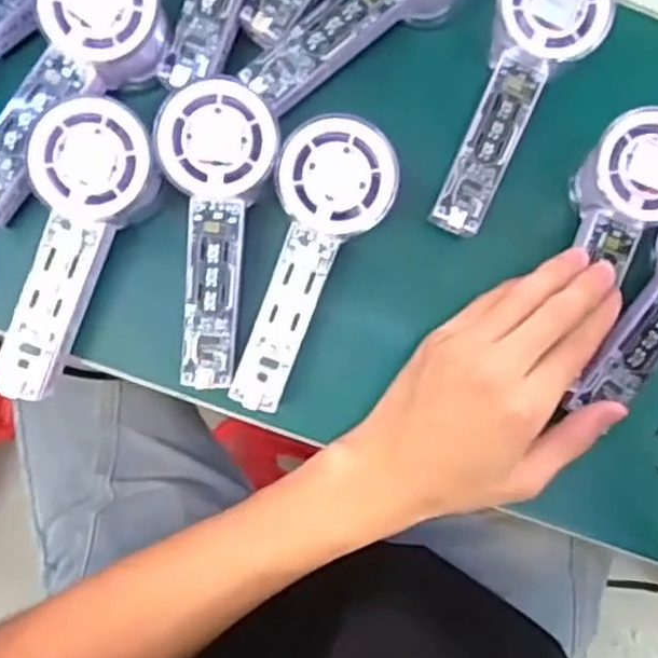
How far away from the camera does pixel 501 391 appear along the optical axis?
1.195ft

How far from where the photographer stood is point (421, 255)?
0.47 metres

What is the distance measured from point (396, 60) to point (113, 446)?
34.3cm

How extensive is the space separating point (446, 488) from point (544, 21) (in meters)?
0.24

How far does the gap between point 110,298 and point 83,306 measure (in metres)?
0.03

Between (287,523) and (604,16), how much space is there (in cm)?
30.2

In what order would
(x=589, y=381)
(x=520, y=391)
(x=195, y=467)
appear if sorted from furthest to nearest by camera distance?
(x=195, y=467), (x=589, y=381), (x=520, y=391)

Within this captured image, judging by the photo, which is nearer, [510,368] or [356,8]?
[510,368]

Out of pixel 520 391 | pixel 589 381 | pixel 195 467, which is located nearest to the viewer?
pixel 520 391

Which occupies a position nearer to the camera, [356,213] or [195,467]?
[356,213]

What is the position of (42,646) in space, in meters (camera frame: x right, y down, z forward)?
(-0.135, 0.150, 0.381)

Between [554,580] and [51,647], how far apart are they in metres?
0.37

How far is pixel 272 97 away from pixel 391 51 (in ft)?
0.27

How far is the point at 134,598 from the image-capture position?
1.290ft

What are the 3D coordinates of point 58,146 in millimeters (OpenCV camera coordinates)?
(-126, -85, 377)

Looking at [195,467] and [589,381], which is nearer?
[589,381]

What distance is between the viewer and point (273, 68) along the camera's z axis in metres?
0.41

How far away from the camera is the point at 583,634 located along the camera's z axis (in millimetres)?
597

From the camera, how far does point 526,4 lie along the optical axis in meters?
0.39

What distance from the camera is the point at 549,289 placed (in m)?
0.38

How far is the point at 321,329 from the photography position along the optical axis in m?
0.47

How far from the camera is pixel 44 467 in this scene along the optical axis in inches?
23.46

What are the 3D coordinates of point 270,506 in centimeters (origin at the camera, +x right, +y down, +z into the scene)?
(-2.9, 9.0, 40.0)
